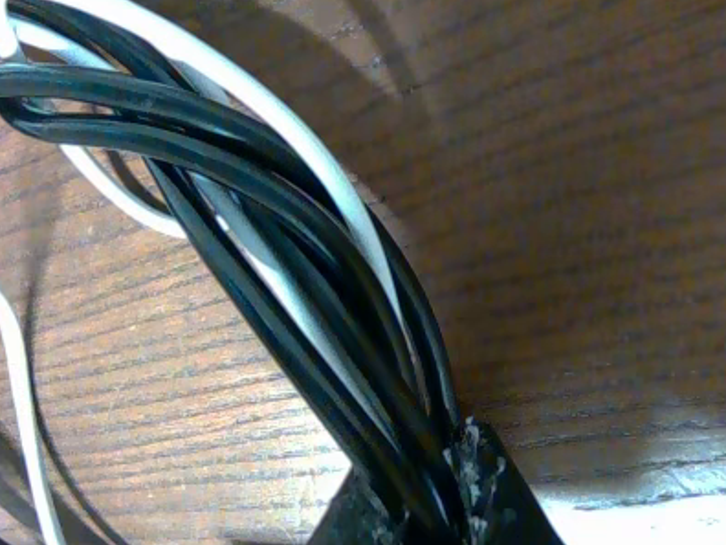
Question: Is the distance from the camera to the spot at [191, 503] smaller than the distance from the camera to the spot at [351, 419]?
Answer: no

Question: Could you tell me how far apart the spot at [561, 266] and the spot at [505, 200] really are (cm)? Reply in plain English.
Answer: roughly 1.2 centimeters

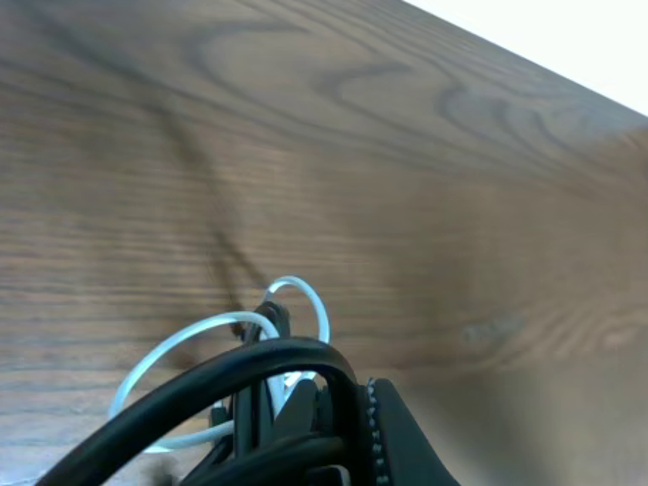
Question: Is the distance from the camera to the spot at [172, 186] smaller than the distance from the camera to the spot at [424, 87]?
Answer: yes

Question: Could you tell me how far apart the spot at [394, 157] and the spot at [208, 310] really are (cm)? Reply in plain English.
Answer: roughly 20.7 centimeters

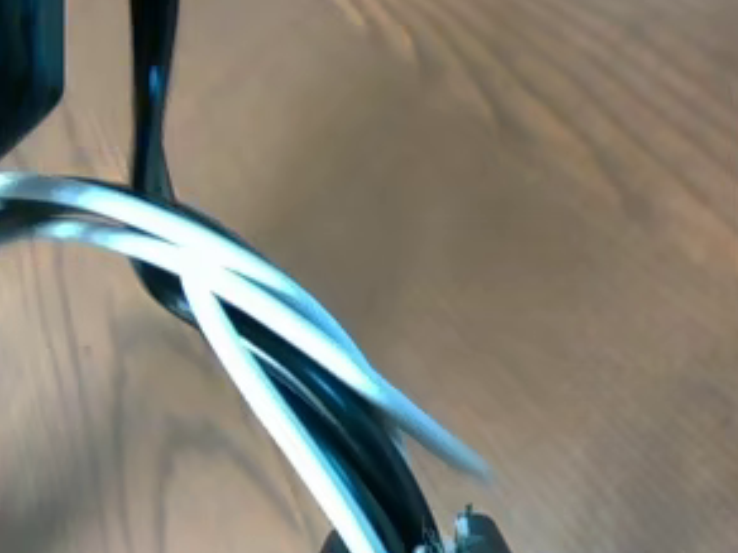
Question: Is the distance from the camera to the spot at [630, 31] smaller than the distance from the camera to the spot at [726, 172]?
Answer: no

Question: Could you tell me how far apart the spot at [375, 311] and the spot at [362, 304] really are (cm)? Reply in plain English.
Answer: roughly 0.9 centimeters

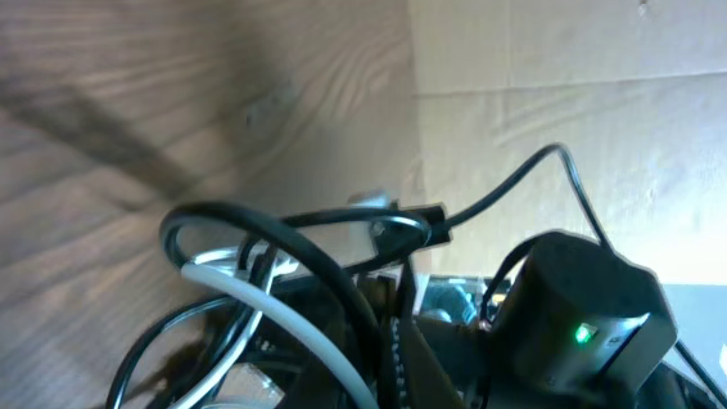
Question: Is the distance from the camera to the spot at [153, 342] smaller than the distance from the camera to the spot at [461, 40]?
Answer: yes

Question: Could you tell me how far apart the spot at [153, 342] and the spot at [443, 256] really are (cm)? Reply in plain English.
Answer: roughly 77.0 centimeters

